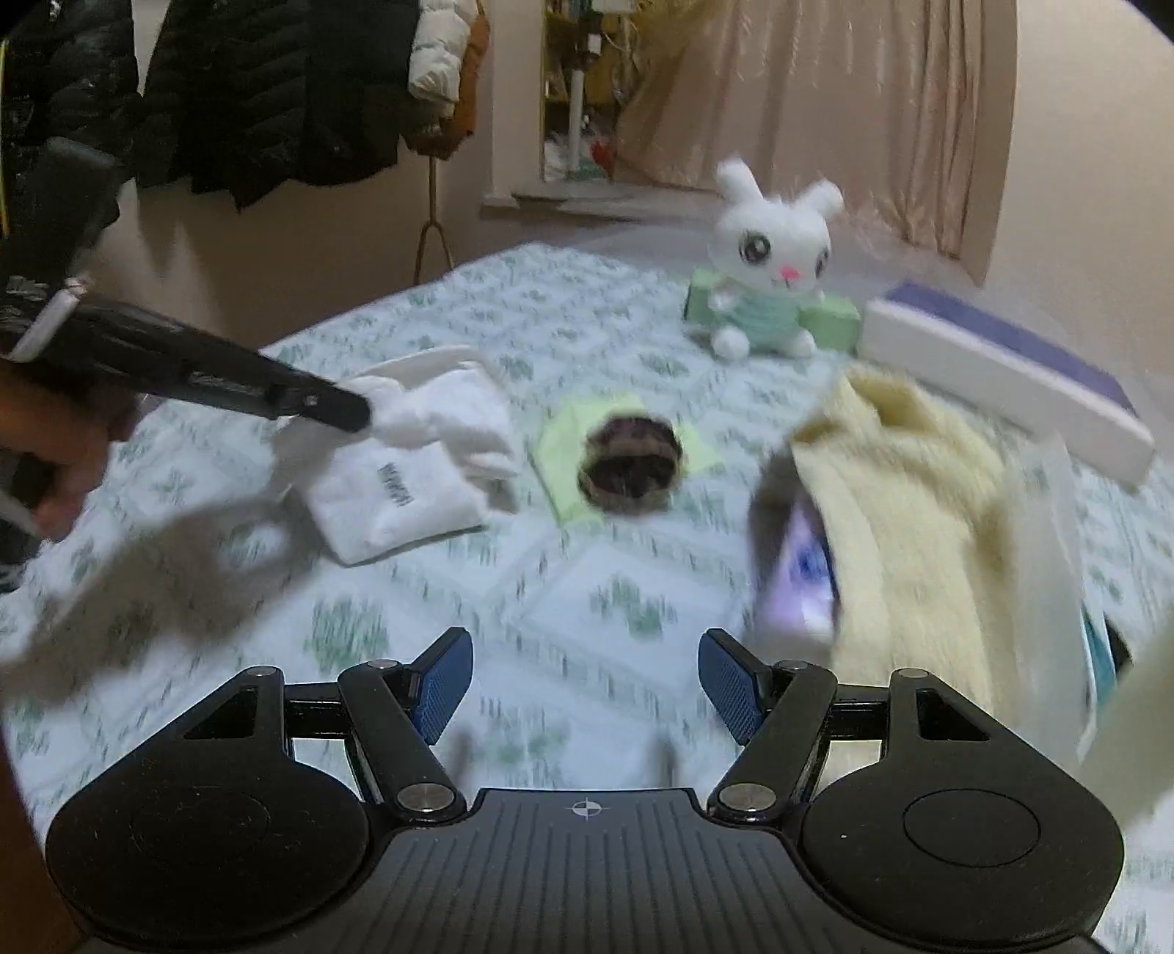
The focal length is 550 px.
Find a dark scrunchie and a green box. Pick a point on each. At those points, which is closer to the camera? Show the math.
Dark scrunchie: pixel (632, 463), depth: about 28.4 cm
Green box: pixel (830, 320), depth: about 49.8 cm
Depths: 28.4 < 49.8
Answer: dark scrunchie
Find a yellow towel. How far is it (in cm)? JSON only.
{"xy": [925, 500], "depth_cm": 18.2}
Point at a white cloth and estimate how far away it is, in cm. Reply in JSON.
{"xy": [412, 478], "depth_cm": 25.8}
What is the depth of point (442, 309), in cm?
53.4
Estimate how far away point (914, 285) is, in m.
0.589
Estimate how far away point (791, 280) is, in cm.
42.4
